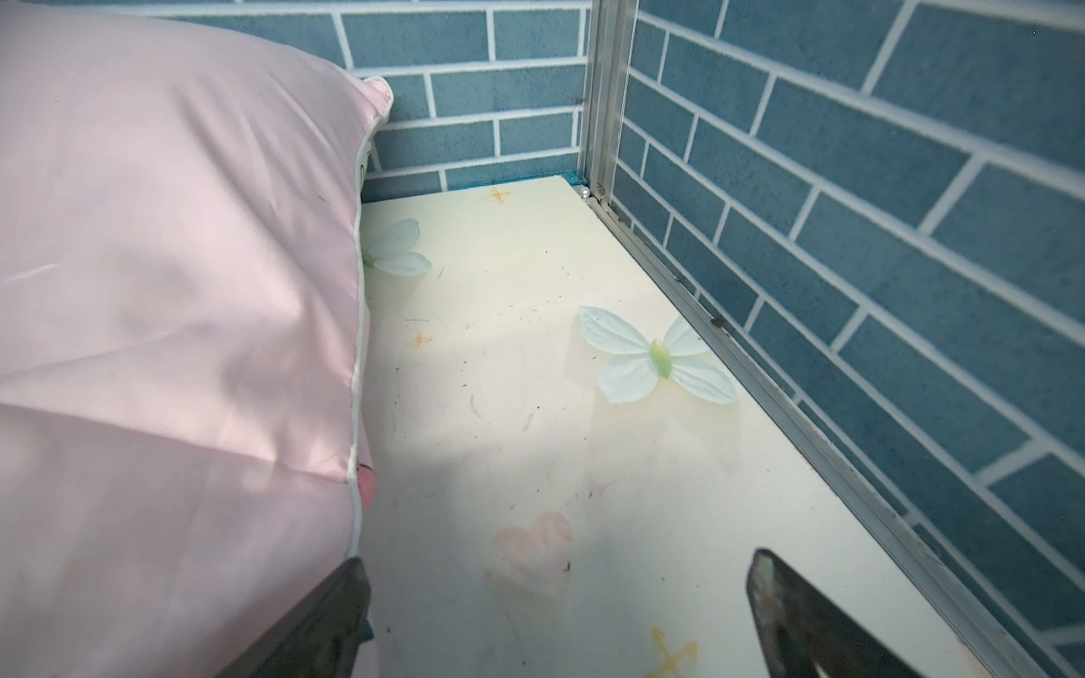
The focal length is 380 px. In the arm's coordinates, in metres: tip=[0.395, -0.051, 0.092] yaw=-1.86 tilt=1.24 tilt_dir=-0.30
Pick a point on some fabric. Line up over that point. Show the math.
Fabric: pixel (186, 139)
Spot straight below the gripper: (540, 639)
Gap right in the picture ≈ -0.132 m
Gap up in the picture ≈ 0.114 m
Picture right, in the arm's axes = (cos(yaw), sin(yaw)) = (cos(-1.86), sin(-1.86)) = (-0.285, -0.958)
Picture up, in the arm's axes = (-sin(yaw), cos(yaw)) = (0.958, -0.285)
Move = gap right × picture right + gap up × picture up = -0.132 × (-0.285, -0.958) + 0.114 × (0.958, -0.285) = (0.147, 0.094) m
Goal = tip + move = (0.395, -0.051) + (0.147, 0.094) = (0.542, 0.043) m
Distance to move = √(0.147² + 0.094²) = 0.174 m
Lined up already (within 0.02 m)? 0.174 ≥ 0.02, so no
